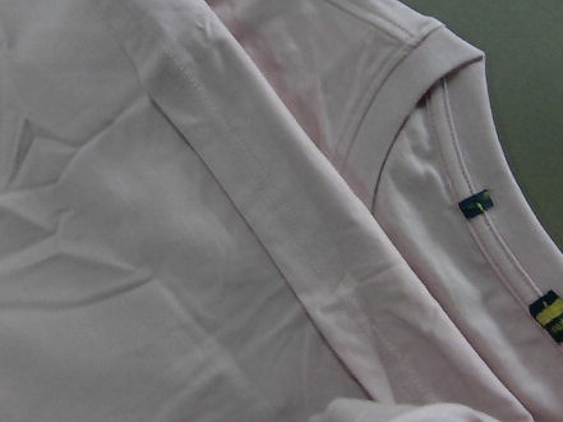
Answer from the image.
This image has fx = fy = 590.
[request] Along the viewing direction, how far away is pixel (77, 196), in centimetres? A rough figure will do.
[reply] ~28cm
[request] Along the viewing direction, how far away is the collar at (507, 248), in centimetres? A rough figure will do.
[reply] ~23cm
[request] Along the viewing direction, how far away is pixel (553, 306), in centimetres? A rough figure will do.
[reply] ~22cm
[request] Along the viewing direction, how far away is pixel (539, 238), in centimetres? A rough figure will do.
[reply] ~23cm
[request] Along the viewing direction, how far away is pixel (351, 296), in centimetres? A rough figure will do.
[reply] ~24cm
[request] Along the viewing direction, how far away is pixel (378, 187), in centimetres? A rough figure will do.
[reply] ~24cm
